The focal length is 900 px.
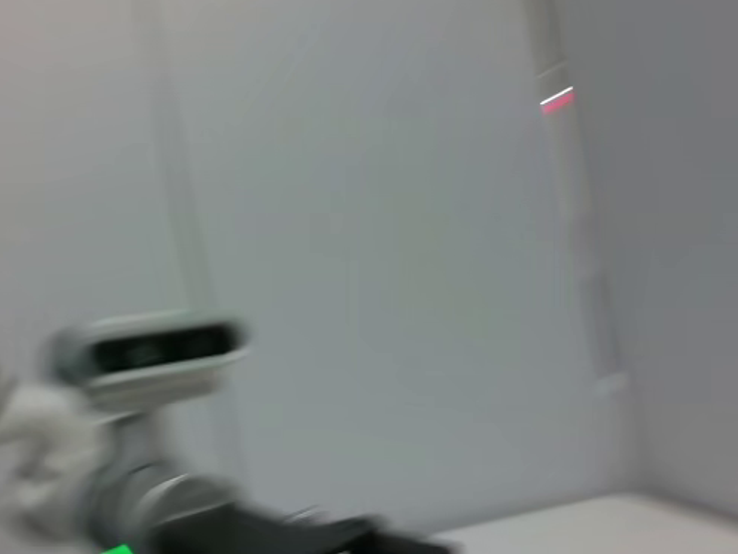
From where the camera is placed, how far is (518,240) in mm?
938

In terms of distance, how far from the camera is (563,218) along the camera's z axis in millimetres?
951

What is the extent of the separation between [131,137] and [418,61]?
29.4 cm

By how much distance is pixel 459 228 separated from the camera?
3.027 feet

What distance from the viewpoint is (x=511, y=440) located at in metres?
0.939

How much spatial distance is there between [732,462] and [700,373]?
0.268ft

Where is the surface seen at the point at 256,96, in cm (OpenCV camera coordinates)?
(-10.8, -17.3, 86.2)

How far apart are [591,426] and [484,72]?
0.385 metres

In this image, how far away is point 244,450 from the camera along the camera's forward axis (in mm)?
859

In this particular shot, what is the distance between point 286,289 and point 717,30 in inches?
17.09

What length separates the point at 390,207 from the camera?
90.3 centimetres

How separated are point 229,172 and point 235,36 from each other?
0.128m

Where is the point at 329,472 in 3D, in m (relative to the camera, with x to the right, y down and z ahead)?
(-0.039, 0.193, 0.885)

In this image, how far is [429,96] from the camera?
913 millimetres

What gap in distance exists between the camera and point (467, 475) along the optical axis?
3.041 feet

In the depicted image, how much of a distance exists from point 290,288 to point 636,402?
1.203ft

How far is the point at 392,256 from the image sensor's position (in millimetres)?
904

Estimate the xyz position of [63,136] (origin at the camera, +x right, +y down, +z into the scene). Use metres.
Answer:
(-0.275, -0.126, 0.806)
